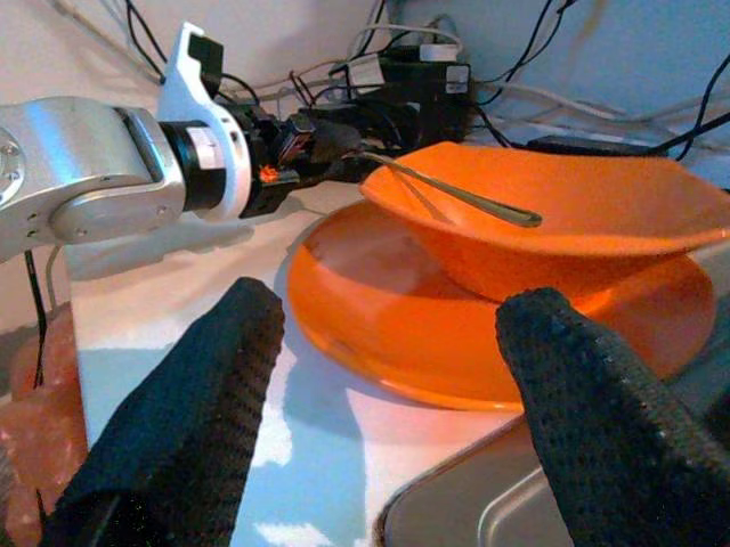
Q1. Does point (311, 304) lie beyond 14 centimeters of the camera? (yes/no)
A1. yes

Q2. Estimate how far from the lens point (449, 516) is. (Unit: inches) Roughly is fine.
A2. approximately 6 inches

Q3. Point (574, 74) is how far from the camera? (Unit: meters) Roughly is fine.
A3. approximately 0.52 meters

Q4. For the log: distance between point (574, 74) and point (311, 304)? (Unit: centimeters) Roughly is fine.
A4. approximately 45 centimeters

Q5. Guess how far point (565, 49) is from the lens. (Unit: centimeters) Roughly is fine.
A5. approximately 52 centimeters

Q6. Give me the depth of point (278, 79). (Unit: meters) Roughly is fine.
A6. approximately 0.70 meters

